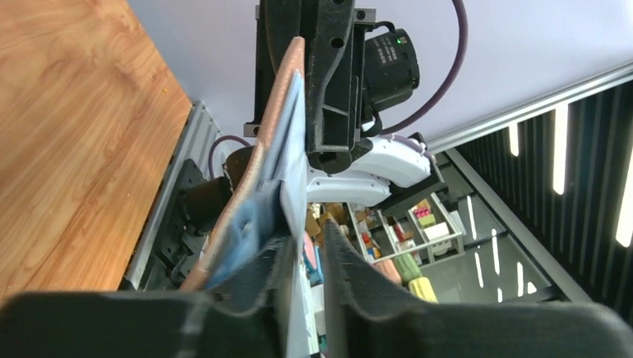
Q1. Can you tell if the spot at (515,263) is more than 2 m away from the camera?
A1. yes

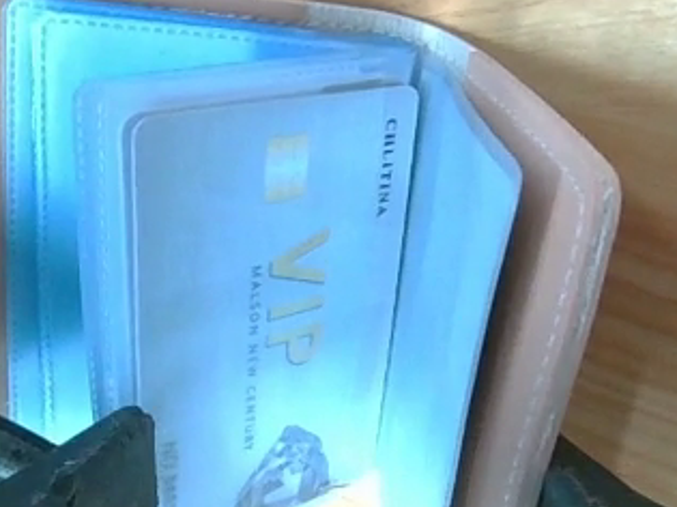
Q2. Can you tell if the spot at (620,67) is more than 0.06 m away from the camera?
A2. yes

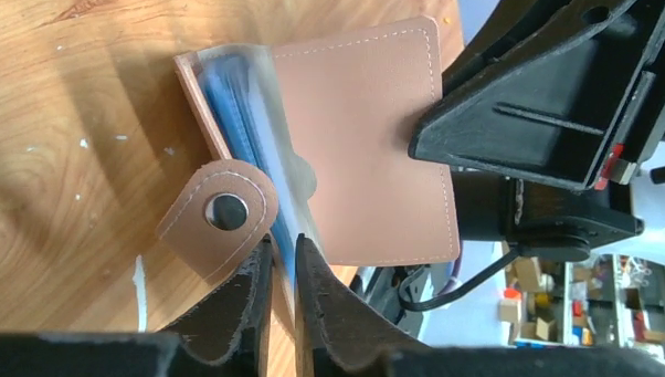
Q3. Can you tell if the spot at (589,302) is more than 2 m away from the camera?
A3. yes

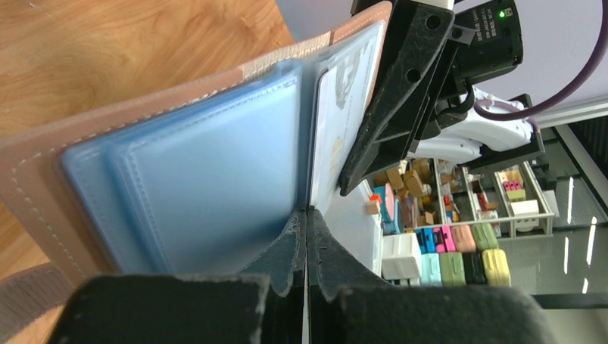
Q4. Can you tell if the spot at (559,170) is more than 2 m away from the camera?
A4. yes

